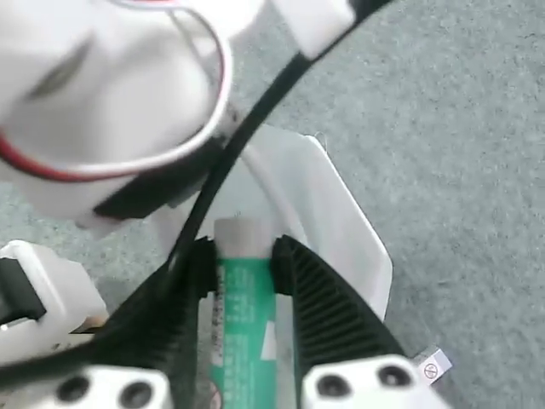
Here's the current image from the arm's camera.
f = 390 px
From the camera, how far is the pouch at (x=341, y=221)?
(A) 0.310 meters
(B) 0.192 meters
A
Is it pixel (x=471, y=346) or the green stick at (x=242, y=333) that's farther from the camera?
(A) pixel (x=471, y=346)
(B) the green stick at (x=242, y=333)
A
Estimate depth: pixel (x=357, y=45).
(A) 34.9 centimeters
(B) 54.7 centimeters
A
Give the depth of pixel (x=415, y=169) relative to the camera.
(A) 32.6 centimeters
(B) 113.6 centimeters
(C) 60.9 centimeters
A
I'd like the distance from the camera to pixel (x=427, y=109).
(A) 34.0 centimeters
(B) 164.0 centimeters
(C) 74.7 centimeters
A
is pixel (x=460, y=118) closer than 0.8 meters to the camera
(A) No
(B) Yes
B
